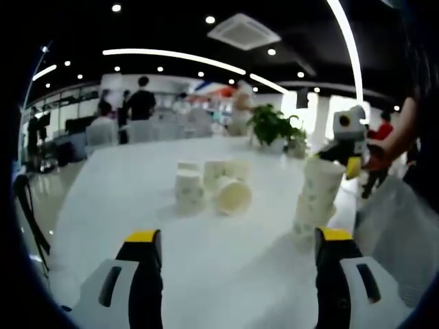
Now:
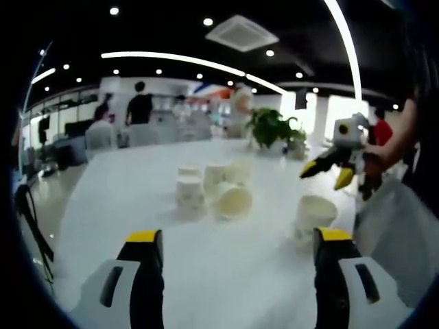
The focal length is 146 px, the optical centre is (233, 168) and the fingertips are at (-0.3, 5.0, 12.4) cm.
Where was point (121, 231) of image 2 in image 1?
[121, 227]
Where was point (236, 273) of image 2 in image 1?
[235, 269]
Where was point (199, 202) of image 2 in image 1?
[198, 196]
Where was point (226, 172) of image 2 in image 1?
[226, 167]
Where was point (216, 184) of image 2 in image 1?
[216, 178]
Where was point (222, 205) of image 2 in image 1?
[221, 199]
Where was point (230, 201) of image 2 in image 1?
[229, 195]
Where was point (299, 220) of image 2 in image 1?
[298, 216]
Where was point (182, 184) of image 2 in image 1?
[181, 177]
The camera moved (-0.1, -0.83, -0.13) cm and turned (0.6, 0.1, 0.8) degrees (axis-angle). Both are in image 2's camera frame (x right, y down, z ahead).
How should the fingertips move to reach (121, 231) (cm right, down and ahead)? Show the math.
Match in image 1: (121, 227)
Lens distortion: too large to triangulate
Depth ~ 21.0 cm
Right of the camera ~ -22.7 cm
Down from the camera ~ 12.8 cm
From the fingertips = (right, down, depth) - fingertips = (-22.7, 12.8, 21.0) - (-0.3, 5.0, 12.4) = (-22.4, 7.8, 8.6) cm
Would closing now pinch that exact spot? no
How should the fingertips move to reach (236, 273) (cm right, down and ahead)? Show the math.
Match in image 1: (235, 269)
Lens distortion: too large to triangulate
Depth ~ 18.0 cm
Right of the camera ~ 0.5 cm
Down from the camera ~ 15.9 cm
From the fingertips = (right, down, depth) - fingertips = (0.5, 15.9, 18.0) - (-0.3, 5.0, 12.4) = (0.8, 10.9, 5.6) cm
Would closing now pinch that exact spot? no
